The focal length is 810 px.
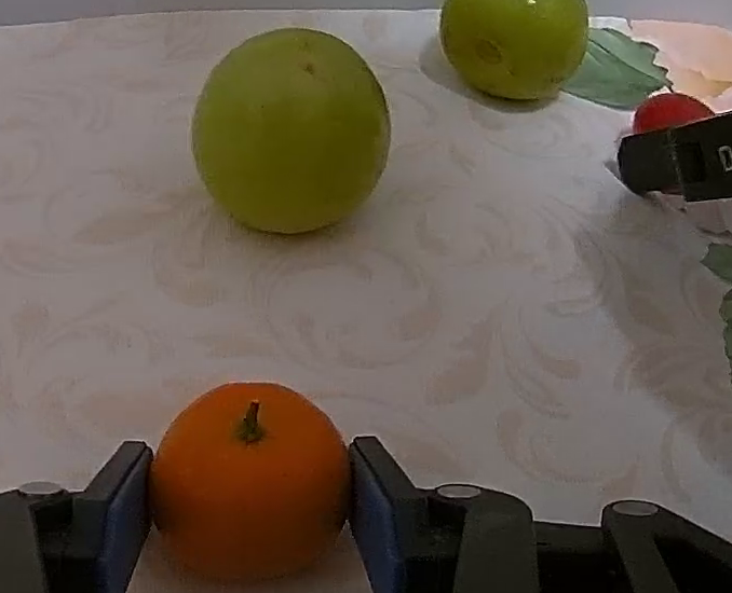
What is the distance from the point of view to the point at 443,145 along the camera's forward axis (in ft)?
0.855

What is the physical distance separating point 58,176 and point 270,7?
121 millimetres

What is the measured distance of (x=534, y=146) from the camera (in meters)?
0.267

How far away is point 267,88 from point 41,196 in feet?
0.260

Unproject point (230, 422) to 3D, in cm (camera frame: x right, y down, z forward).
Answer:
(-2.3, 2.1, 13.4)

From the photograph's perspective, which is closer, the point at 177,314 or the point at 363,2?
the point at 177,314

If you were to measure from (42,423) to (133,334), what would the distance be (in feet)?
0.109

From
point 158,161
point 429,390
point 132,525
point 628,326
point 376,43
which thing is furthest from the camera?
point 376,43

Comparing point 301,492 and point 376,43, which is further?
point 376,43

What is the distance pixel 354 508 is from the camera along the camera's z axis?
0.138m

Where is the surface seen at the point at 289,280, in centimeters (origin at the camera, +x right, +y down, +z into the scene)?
(-2.0, -0.4, 21.3)

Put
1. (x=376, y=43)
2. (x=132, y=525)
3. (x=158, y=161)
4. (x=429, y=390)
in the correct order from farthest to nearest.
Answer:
1. (x=376, y=43)
2. (x=158, y=161)
3. (x=429, y=390)
4. (x=132, y=525)

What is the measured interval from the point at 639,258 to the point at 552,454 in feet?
0.260

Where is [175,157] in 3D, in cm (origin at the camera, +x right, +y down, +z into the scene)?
(-5.8, -4.3, 24.2)

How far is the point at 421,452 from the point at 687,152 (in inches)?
4.08

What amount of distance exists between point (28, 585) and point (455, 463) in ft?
0.389

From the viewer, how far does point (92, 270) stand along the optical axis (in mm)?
207

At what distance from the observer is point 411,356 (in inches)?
7.88

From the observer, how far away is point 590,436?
189mm

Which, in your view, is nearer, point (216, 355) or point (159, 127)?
point (216, 355)

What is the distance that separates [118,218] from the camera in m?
0.221

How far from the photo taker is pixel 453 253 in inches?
8.95

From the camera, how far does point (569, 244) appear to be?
0.235m
